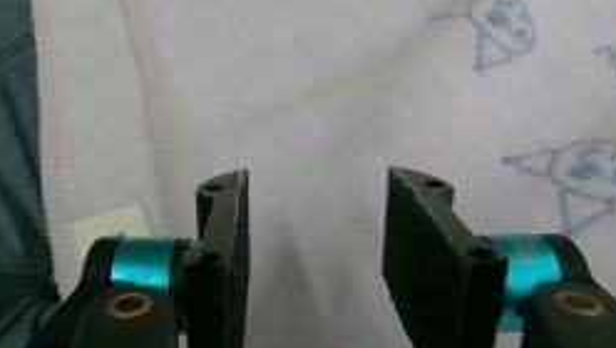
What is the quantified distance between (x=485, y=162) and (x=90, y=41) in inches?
5.78

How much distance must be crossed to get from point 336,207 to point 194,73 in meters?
0.072

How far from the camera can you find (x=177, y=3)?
207 mm

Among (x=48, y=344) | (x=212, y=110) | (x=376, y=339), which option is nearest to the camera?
(x=48, y=344)

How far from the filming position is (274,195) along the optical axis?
0.562 ft

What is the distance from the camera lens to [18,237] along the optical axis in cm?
28.3

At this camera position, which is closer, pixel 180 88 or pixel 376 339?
pixel 376 339

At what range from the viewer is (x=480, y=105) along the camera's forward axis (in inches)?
7.38

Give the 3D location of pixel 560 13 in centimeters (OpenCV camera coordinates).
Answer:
(9.0, -5.8, 20.5)

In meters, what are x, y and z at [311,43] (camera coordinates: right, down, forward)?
(0.001, -0.048, 0.202)

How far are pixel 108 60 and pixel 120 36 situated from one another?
0.47 inches

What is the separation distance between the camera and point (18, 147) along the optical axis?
30.0 centimetres

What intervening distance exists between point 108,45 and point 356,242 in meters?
0.117

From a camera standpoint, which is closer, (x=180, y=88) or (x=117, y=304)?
(x=117, y=304)

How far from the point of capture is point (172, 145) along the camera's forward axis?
0.178 metres

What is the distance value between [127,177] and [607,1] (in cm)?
18.2

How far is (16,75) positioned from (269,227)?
0.751ft

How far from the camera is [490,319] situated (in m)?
0.079

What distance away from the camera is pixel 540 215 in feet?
0.558

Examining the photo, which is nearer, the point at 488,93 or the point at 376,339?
the point at 376,339

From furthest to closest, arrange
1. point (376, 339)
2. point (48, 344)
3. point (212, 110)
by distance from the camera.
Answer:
point (212, 110) → point (376, 339) → point (48, 344)

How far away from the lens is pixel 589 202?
0.560 feet

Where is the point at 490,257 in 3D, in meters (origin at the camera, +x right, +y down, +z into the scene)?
(0.026, 0.012, 0.079)
